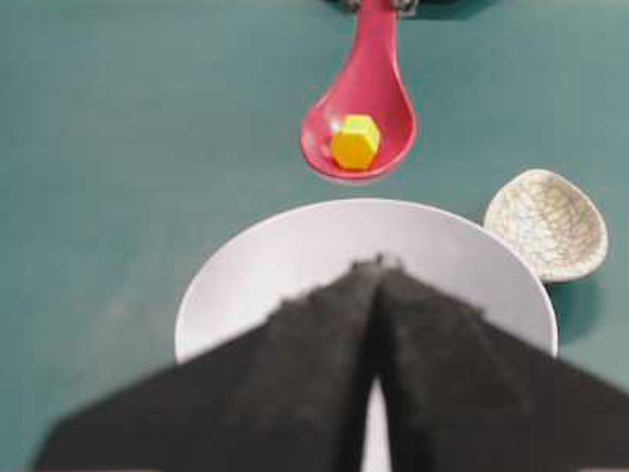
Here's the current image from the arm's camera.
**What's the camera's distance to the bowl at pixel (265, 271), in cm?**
48.0

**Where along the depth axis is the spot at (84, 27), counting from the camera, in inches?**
28.0

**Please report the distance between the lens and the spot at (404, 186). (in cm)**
57.6

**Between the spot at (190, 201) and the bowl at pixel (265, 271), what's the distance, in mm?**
106

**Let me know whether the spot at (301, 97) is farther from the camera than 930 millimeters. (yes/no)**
no

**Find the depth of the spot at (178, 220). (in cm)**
55.7

